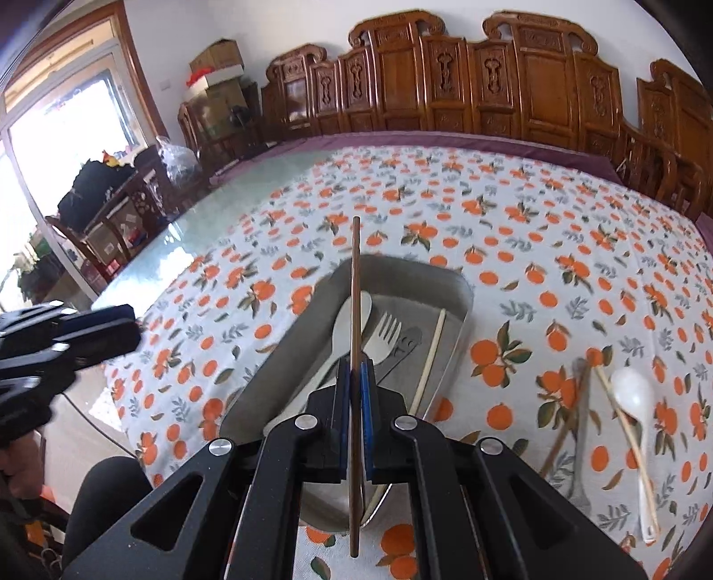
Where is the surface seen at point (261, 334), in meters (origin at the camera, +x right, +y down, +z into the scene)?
(-0.103, 0.037, 0.287)

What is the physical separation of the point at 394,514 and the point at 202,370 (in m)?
0.247

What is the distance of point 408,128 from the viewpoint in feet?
3.730

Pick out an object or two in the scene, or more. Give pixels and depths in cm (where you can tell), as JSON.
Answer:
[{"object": "light chopstick", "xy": [630, 437]}, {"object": "white spoon", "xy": [633, 393]}, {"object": "metal tray", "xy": [276, 356], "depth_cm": 20.2}, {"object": "brown chopstick", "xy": [355, 286]}, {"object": "metal utensil", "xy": [579, 446]}]

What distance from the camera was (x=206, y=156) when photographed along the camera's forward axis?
1.382m

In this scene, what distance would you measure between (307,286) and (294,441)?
0.263 m

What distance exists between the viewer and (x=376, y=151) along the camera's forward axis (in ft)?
2.067

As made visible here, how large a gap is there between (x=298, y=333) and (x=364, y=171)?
45.2 cm

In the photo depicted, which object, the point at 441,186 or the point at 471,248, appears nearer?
the point at 471,248

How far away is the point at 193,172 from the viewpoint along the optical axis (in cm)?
146.9

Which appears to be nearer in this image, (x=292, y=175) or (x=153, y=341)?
(x=153, y=341)

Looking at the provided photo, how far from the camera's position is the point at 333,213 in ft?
1.437

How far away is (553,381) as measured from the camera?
0.177 metres

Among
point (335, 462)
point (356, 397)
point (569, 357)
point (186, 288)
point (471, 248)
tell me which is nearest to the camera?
point (335, 462)

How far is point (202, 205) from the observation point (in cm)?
70.6

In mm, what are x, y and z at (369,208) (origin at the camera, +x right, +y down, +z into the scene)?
(22, -148, 422)

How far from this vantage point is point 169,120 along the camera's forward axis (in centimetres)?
140.8

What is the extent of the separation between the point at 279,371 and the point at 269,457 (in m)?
0.150
